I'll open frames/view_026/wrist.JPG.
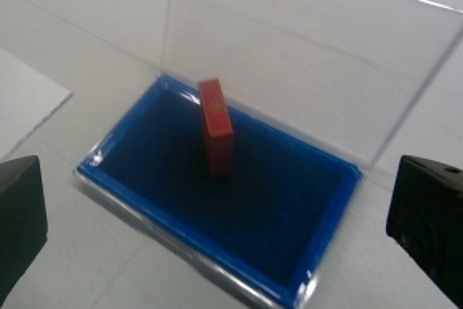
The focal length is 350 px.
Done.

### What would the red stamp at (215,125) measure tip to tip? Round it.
2 inches

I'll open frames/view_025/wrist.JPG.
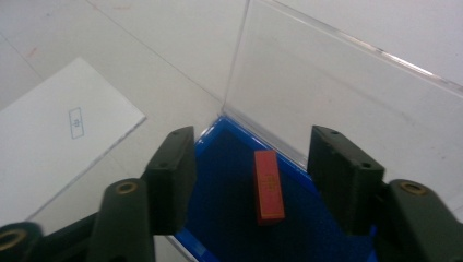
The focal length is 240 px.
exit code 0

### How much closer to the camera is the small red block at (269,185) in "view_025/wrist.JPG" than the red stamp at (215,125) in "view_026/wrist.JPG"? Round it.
1 inch

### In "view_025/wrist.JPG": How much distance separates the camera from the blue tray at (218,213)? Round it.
6 inches

